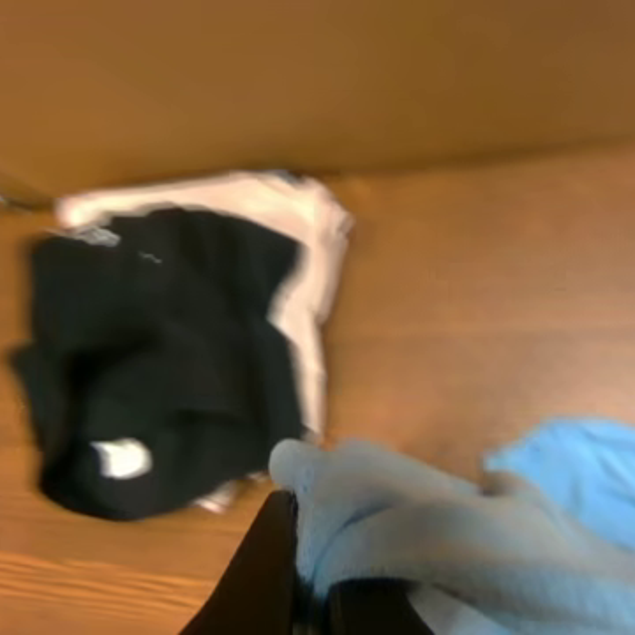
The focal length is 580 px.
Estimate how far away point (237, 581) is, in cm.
6.5
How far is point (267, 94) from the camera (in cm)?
45.5
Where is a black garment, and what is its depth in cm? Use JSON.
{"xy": [150, 364], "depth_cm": 39.4}
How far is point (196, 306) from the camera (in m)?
0.41
